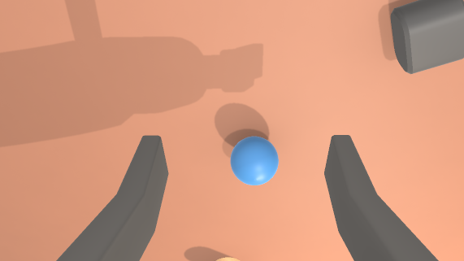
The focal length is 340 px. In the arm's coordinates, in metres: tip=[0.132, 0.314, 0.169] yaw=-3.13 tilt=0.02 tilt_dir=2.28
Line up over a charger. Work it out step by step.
Charger: at (433, 31)
Spot straight below the gripper: (243, 46)
Gap right in the picture ≈ 0.102 m
Gap up in the picture ≈ 0.022 m
Picture right, in the arm's axes = (cos(yaw), sin(yaw)) = (cos(-3.13), sin(-3.13)) = (-1.000, -0.012)
Picture up, in the arm's axes = (-sin(yaw), cos(yaw)) = (0.012, -1.000)
Move = gap right × picture right + gap up × picture up = 0.102 × (-1.000, -0.012) + 0.022 × (0.012, -1.000) = (-0.102, -0.023) m
New position = tip + move = (0.132, 0.314) + (-0.102, -0.023) = (0.030, 0.291) m
Length of the move = √((-0.102)² + (-0.023)²) = 0.105 m
Lined up before moving (within 0.02 m)? 0.105 ≥ 0.02, so no
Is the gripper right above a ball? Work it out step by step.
Ball: at (254, 160)
Spot straight below the gripper: (243, 46)
Gap right in the picture ≈ 0.007 m
Gap up in the picture ≈ -0.073 m
Picture right, in the arm's axes = (cos(yaw), sin(yaw)) = (cos(-3.13), sin(-3.13)) = (-1.000, -0.012)
Picture up, in the arm's axes = (-sin(yaw), cos(yaw)) = (0.012, -1.000)
Move = gap right × picture right + gap up × picture up = 0.007 × (-1.000, -0.012) + (-0.073) × (0.012, -1.000) = (-0.008, 0.073) m
New position = tip + move = (0.132, 0.314) + (-0.008, 0.073) = (0.124, 0.387) m
Length of the move = √((-0.008)² + 0.073²) = 0.073 m
Lined up (within 0.02 m)? 0.073 ≥ 0.02, so no
